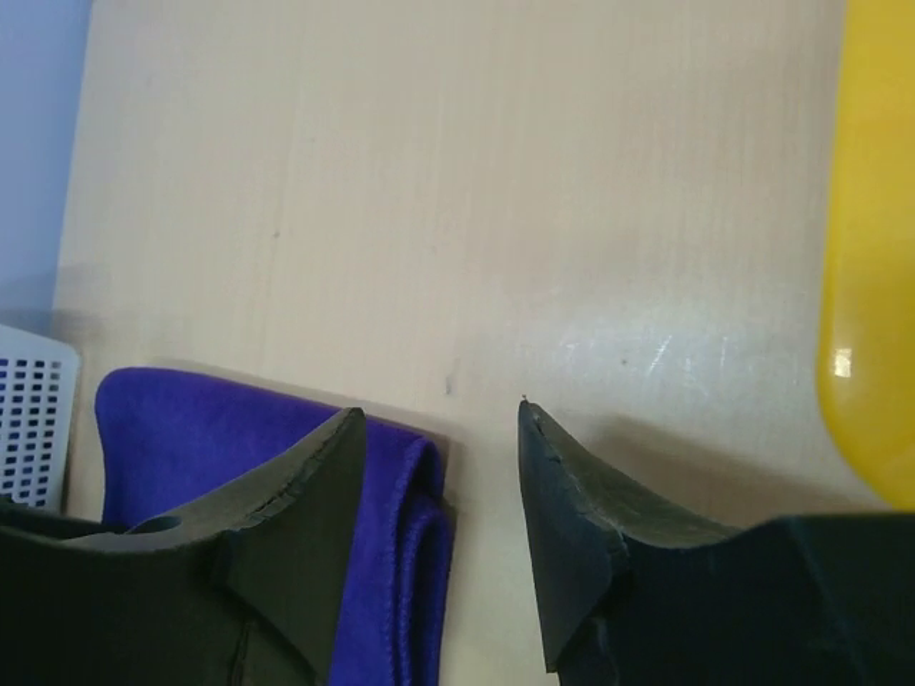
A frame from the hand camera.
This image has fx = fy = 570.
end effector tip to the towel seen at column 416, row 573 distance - 0.065 metres.
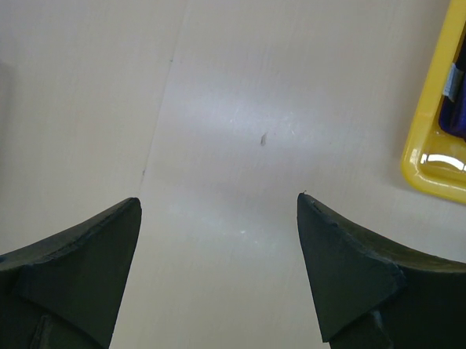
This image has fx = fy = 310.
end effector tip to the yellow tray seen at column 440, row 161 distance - 0.197 metres.
